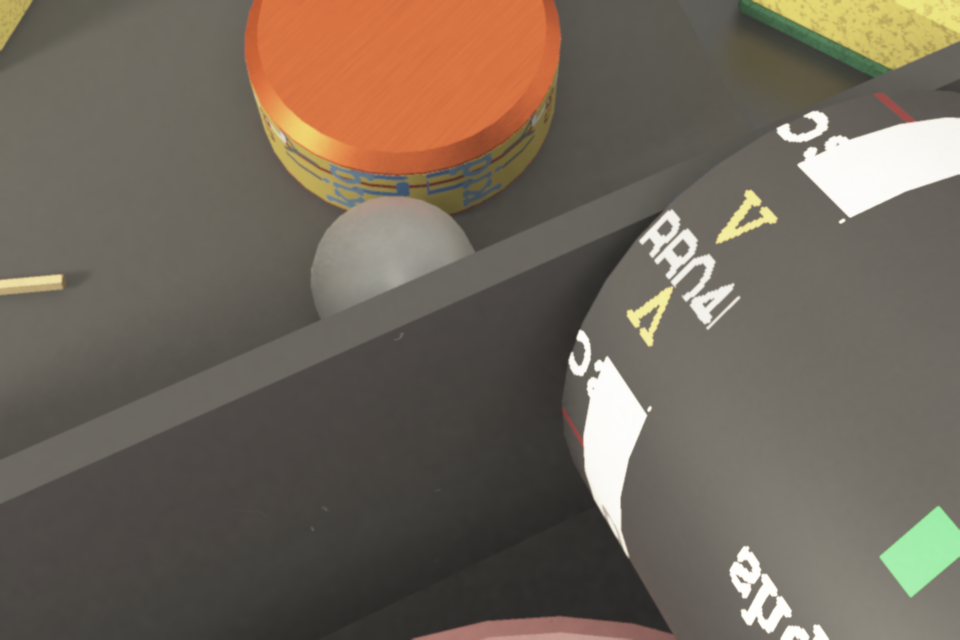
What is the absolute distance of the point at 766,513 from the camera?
0.136 m

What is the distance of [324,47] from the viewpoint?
0.337m

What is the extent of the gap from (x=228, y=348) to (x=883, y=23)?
201 mm

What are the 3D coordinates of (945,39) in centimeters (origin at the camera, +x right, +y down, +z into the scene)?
(12.6, -7.6, 34.5)

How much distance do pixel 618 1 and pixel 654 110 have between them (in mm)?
39

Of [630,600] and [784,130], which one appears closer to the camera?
[784,130]

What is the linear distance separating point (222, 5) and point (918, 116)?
271 mm

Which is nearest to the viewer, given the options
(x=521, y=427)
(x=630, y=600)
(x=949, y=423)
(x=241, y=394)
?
(x=949, y=423)

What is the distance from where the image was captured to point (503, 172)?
346 millimetres

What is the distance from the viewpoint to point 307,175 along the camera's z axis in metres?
0.346

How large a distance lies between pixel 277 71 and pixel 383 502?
14.7 centimetres

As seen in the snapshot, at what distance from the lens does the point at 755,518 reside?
138 millimetres

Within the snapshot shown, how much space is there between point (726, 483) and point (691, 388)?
0.013 metres

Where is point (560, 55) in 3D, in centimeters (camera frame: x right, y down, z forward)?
(2.4, -7.8, 37.7)

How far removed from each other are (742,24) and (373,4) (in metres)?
0.115

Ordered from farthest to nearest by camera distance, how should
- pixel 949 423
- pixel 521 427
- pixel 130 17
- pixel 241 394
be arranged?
pixel 130 17
pixel 521 427
pixel 241 394
pixel 949 423

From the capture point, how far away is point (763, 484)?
13.8 cm

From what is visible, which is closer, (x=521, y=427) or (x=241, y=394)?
(x=241, y=394)

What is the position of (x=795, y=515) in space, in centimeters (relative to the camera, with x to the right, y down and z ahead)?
(3.3, 2.0, 13.3)

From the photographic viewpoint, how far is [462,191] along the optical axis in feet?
1.123

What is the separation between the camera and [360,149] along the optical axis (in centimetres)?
32.6

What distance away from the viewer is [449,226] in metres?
0.317
